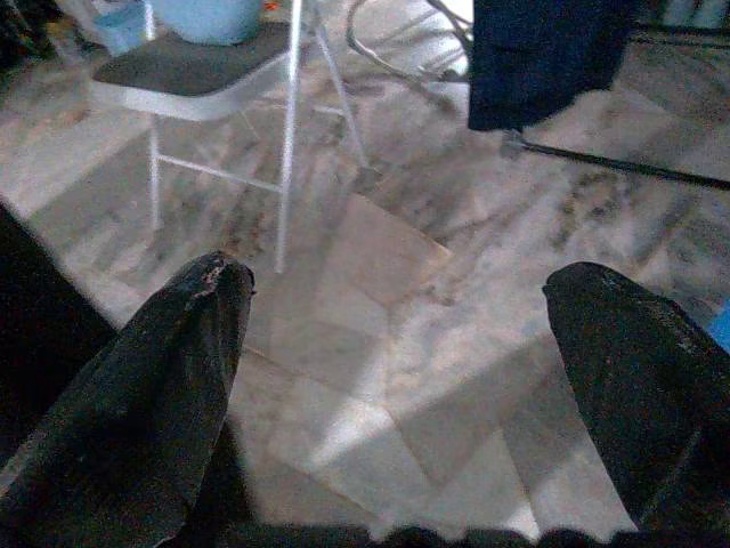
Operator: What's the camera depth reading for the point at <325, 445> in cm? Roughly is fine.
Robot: 76 cm
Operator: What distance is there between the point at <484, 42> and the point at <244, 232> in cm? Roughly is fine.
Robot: 71 cm
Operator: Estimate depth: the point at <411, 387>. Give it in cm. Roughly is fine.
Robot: 80 cm
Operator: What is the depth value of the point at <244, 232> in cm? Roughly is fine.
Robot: 110 cm
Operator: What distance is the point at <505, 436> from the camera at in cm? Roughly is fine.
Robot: 72 cm
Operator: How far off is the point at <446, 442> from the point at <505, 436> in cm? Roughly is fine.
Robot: 9 cm
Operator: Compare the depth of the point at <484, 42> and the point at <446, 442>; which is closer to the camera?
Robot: The point at <484, 42>
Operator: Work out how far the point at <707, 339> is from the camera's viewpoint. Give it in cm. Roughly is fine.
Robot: 7 cm
